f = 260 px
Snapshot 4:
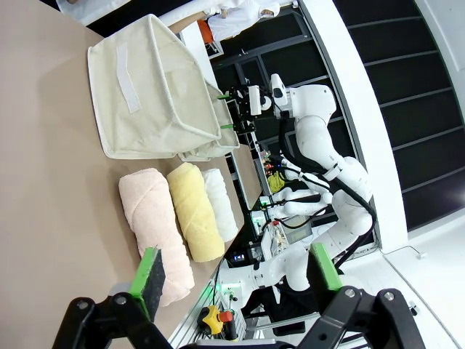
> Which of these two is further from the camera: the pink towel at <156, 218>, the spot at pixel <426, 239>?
The spot at pixel <426, 239>
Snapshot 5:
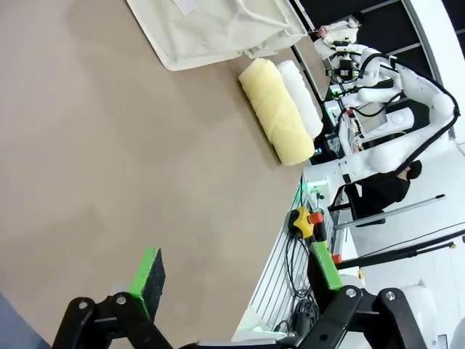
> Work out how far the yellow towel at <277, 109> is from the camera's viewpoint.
~0.49 m
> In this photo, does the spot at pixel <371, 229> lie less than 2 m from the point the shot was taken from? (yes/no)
No
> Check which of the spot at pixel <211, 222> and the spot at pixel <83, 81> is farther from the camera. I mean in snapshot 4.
The spot at pixel <211, 222>
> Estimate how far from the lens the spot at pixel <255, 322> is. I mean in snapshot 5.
~0.54 m
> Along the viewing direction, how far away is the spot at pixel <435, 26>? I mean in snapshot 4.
~2.90 m
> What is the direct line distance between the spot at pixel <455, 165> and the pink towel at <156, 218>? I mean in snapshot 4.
~4.95 m
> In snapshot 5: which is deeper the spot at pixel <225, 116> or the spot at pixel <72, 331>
The spot at pixel <225, 116>
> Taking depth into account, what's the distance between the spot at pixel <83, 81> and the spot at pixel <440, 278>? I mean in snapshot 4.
~3.73 m
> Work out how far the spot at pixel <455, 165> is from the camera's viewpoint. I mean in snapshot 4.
~3.35 m
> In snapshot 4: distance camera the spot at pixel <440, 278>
~2.36 m
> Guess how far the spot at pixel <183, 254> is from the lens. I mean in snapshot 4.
~0.41 m
